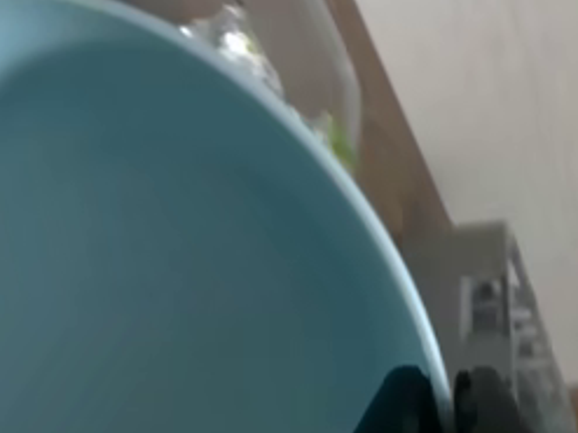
From where the picture was taken, point (x=214, y=260) is about 133 mm away.
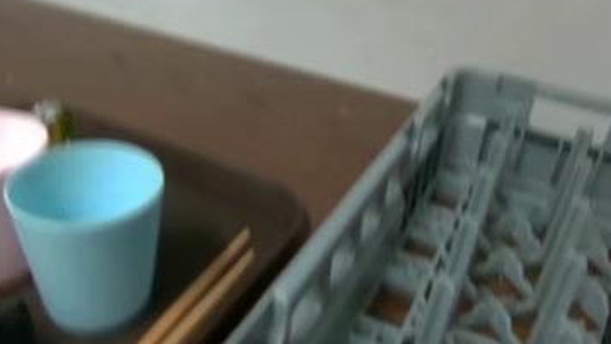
From where the picture was taken, point (x=535, y=239) is about 400 mm away.
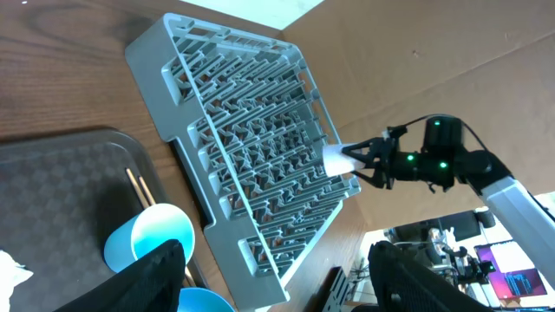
From where the picture was taken, point (x=246, y=227) is about 414 mm away.
